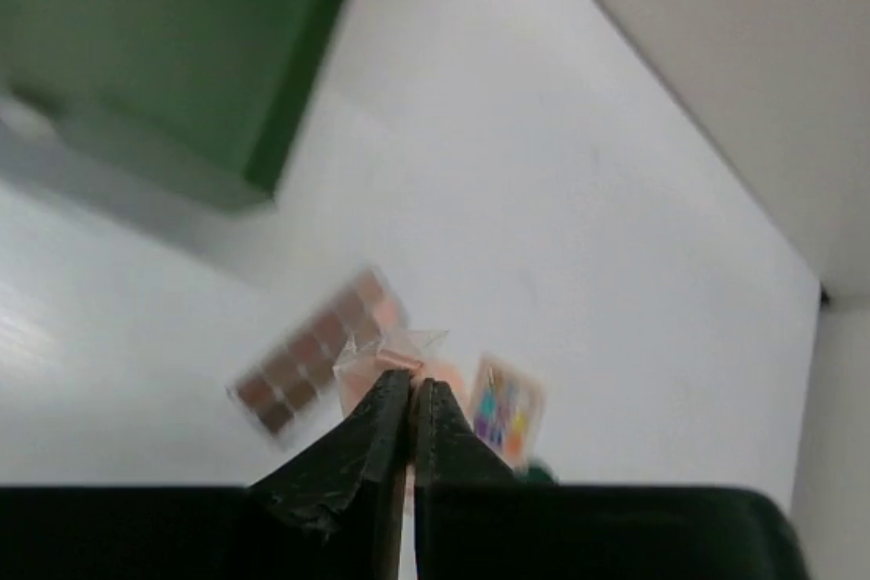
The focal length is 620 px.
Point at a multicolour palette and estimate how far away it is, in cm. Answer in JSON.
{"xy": [507, 402], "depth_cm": 49.8}
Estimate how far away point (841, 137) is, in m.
0.680
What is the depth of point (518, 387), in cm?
50.7
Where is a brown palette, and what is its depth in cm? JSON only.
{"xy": [293, 375], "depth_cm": 38.6}
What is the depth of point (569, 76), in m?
0.584
